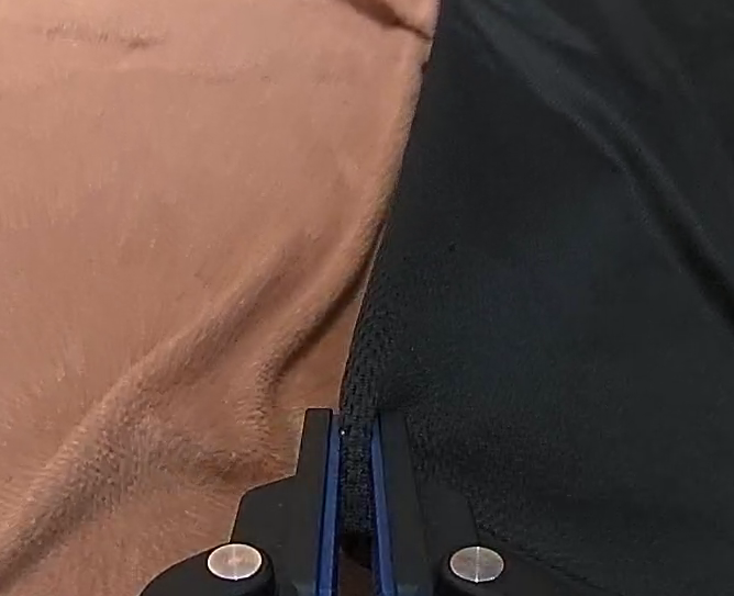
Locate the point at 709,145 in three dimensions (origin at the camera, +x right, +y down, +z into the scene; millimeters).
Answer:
(171, -73, 299)

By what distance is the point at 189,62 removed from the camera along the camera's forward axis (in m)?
0.247

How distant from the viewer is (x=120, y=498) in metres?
0.152

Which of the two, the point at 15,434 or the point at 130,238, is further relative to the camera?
the point at 130,238

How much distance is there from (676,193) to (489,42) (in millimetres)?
110

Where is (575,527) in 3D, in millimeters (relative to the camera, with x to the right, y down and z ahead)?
(57, 64, 173)

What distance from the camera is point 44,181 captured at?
0.198 m

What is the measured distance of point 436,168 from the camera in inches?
9.25

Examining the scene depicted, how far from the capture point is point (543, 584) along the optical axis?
2.96 inches

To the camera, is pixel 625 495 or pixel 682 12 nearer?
pixel 625 495

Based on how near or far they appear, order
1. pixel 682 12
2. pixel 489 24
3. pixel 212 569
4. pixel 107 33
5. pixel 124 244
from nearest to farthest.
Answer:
pixel 212 569 < pixel 124 244 < pixel 107 33 < pixel 489 24 < pixel 682 12

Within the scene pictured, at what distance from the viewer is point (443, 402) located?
181 millimetres

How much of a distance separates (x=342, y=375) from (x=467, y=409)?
3.6cm

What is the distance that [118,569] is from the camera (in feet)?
0.468

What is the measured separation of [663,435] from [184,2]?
255 millimetres

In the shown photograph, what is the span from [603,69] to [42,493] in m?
0.304

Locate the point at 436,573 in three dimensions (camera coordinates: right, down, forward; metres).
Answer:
(0.009, 0.034, 0.078)

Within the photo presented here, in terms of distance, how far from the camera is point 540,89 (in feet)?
0.924

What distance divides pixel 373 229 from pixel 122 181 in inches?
3.31

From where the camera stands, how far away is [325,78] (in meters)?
0.262

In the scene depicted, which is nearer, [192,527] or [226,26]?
[192,527]

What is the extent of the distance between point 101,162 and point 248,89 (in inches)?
2.65

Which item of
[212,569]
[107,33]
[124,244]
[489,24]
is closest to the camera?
[212,569]
